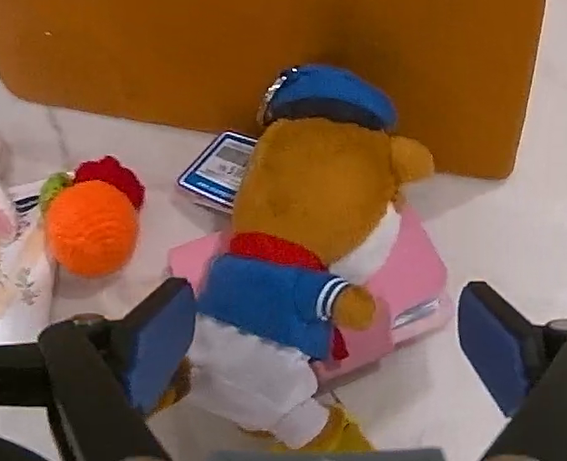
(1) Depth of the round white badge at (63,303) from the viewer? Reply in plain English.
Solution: I can't spot any round white badge.
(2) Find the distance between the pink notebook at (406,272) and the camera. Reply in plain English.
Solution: Somewhere near 9.1 in.
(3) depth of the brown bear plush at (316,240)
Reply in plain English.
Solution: Its depth is about 7.7 in.
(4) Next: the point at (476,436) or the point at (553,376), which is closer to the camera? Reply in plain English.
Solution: It looks like the point at (553,376) is nearer.
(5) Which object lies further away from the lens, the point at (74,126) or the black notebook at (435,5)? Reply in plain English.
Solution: I can't tell, because I don't see any black notebook.
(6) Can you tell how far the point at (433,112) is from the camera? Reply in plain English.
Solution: I'd estimate 9.6 in.
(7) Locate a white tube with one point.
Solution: I don't see the white tube anywhere in the frame.
